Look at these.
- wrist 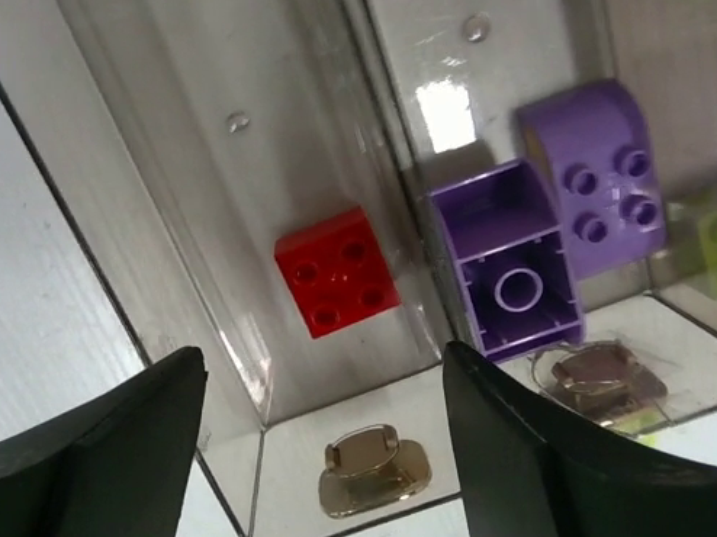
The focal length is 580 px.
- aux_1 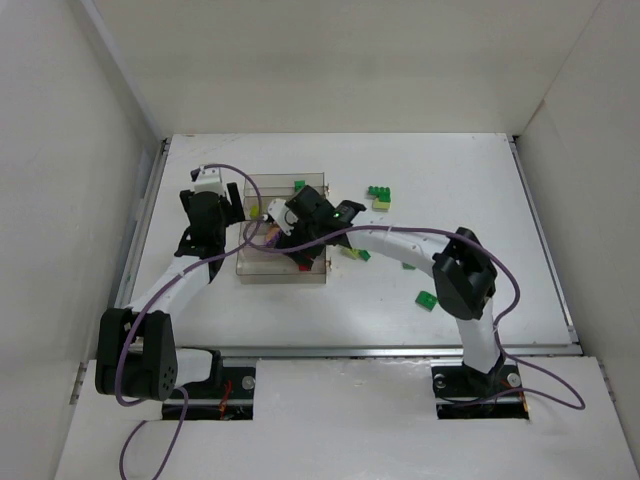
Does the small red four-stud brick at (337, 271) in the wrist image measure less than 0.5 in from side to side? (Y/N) N.
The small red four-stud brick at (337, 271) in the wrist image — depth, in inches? 7.2
